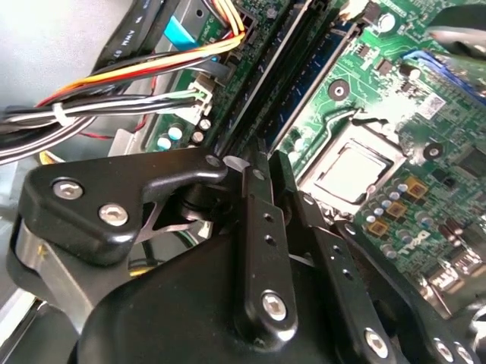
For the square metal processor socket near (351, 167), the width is 5.4 cm.
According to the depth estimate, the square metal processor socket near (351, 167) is 18.5 cm from the camera.
